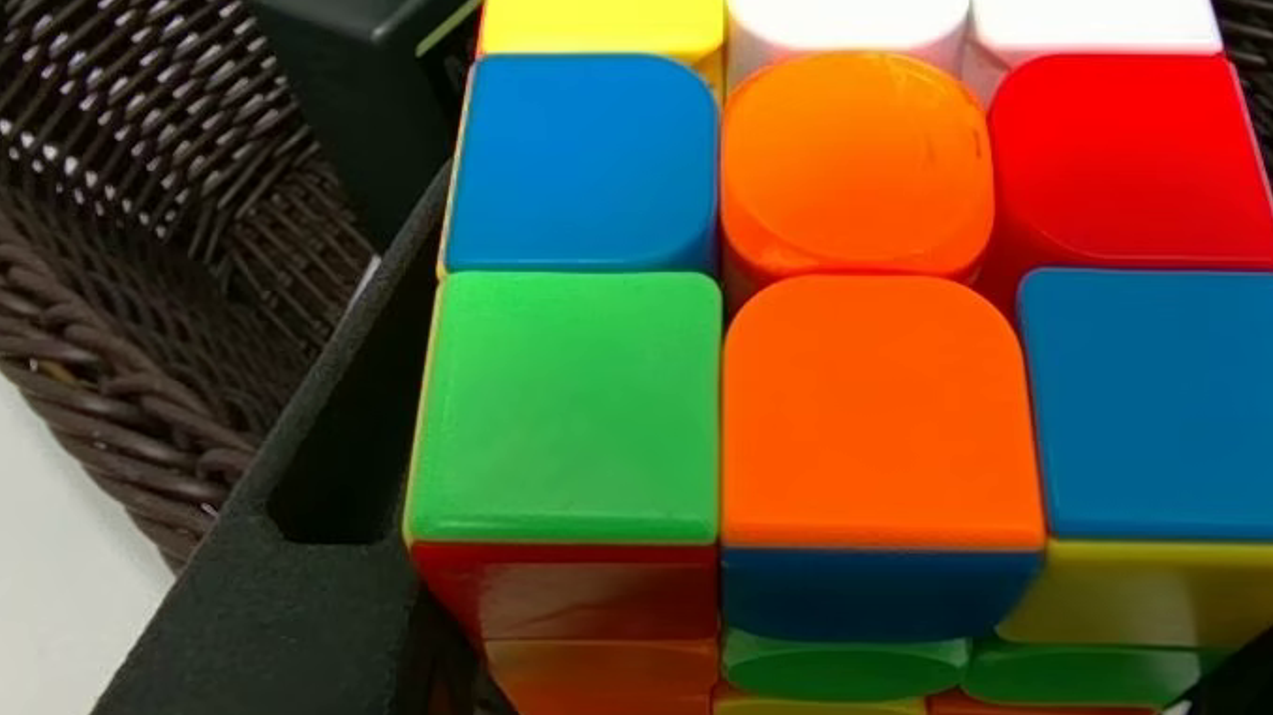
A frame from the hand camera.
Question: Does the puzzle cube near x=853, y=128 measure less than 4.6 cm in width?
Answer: Yes.

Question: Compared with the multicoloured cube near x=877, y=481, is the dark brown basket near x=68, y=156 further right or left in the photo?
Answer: left

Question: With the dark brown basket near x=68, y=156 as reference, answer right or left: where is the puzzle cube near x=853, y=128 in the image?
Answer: right

